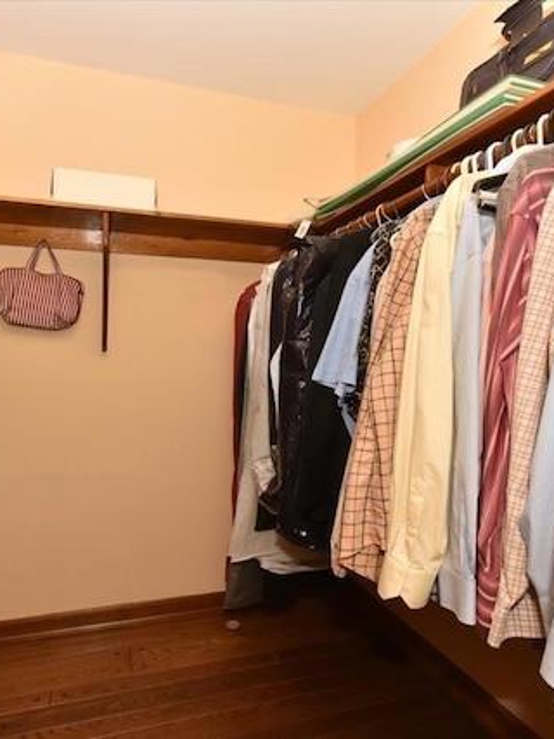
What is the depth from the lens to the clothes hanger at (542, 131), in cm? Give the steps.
Opposite edges: (543, 113), (541, 145)
Real span across the view ≈ 6.3 cm
Apparent span = √((543 − 541)² + (145 − 113)²) = 32 px
Focal length ≈ 490 px
Depth = focal length × real span / apparent span = 490 × 6.3 / 32 = 96.5 cm
